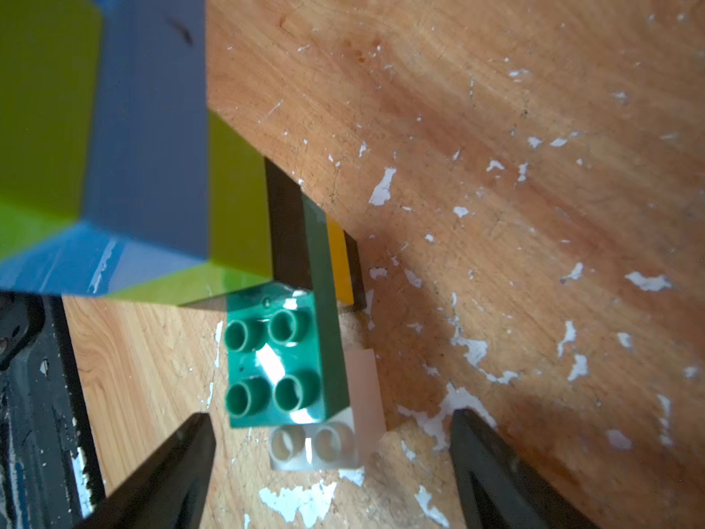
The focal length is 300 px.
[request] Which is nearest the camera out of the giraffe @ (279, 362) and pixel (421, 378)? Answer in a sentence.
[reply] The giraffe @ (279, 362) is nearer.
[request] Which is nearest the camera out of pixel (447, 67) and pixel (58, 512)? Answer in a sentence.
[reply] Pixel (447, 67) is nearer.
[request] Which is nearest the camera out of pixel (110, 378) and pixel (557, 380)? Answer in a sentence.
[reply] Pixel (557, 380) is nearer.
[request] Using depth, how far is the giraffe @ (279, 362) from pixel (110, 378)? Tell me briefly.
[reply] Just about 7.0 in.
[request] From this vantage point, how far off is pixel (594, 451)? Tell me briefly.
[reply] Estimated at 4.1 in.
